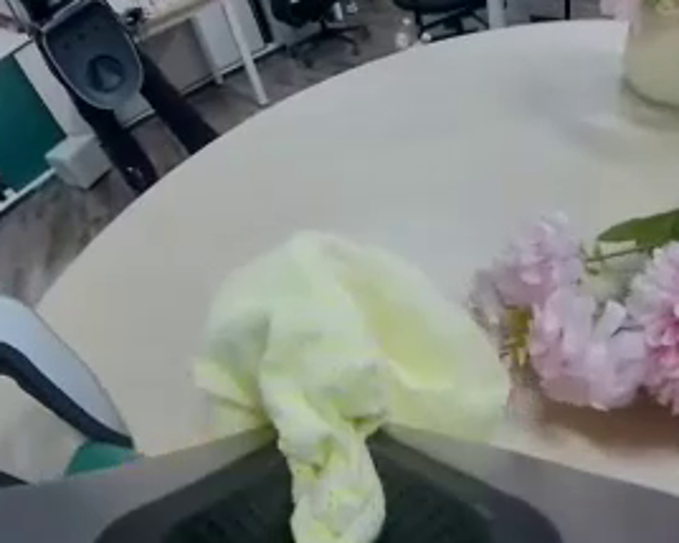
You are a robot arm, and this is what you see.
which of the spot at pixel (393,39) and the spot at pixel (409,222) does the camera see from farther away
A: the spot at pixel (409,222)
B: the spot at pixel (393,39)
Answer:
B
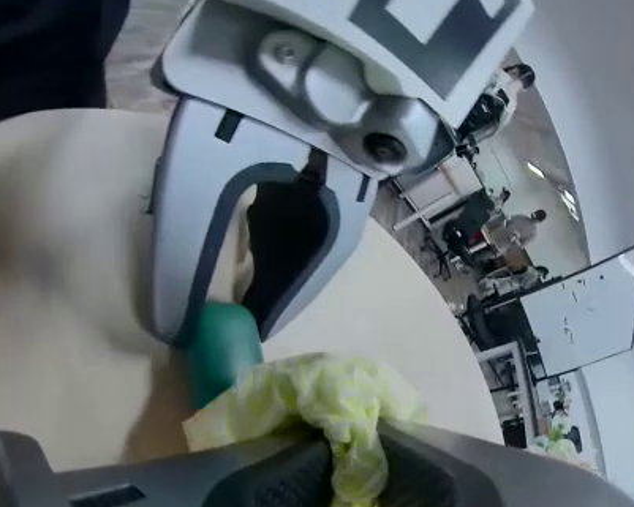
which of the spot at pixel (187,220) and the spot at pixel (552,297) does the camera see from farther away
A: the spot at pixel (552,297)
B: the spot at pixel (187,220)
Answer:
A
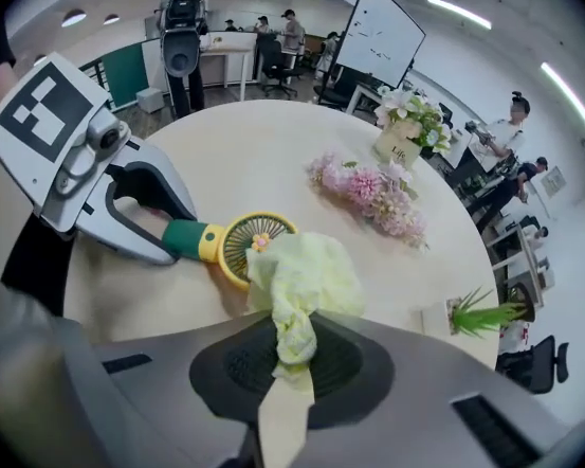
which of the spot at pixel (408,258) and the spot at pixel (260,328) does the camera see from farther away
A: the spot at pixel (408,258)
B: the spot at pixel (260,328)
Answer:
A
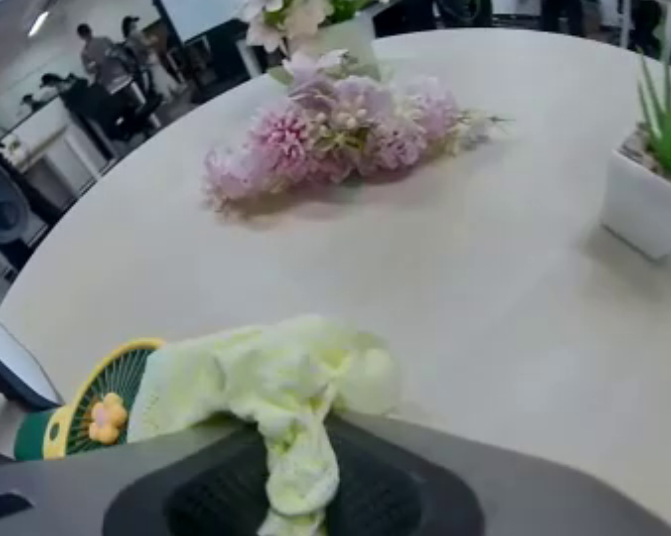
which of the spot at pixel (419,199) and the spot at pixel (437,400) does the camera see from farther away
A: the spot at pixel (419,199)
B: the spot at pixel (437,400)
Answer:
A
